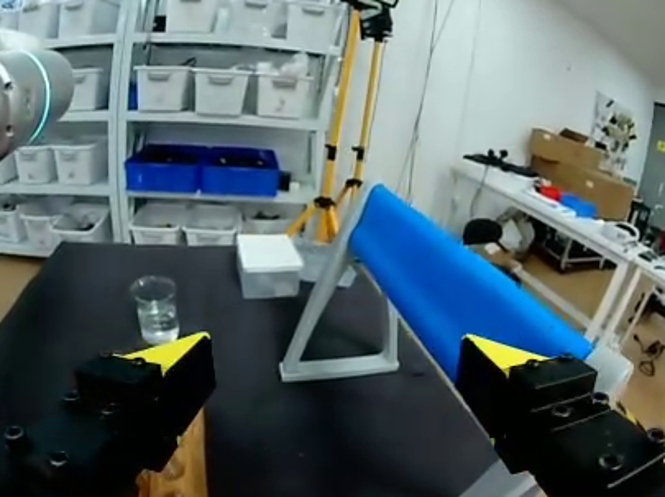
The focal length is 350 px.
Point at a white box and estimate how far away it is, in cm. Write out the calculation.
Position in the image: (271, 266)
Edges: (238, 267), (302, 267)
Size in the image = 302 - 238 = 64 px
Actual size: about 10.9 cm
Distance from the camera = focal length * actual size / size in the image = 350 * 10.9 / 64 = 59.6 cm
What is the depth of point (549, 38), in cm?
266.0
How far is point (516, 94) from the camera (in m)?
2.768
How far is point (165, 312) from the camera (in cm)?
41.2
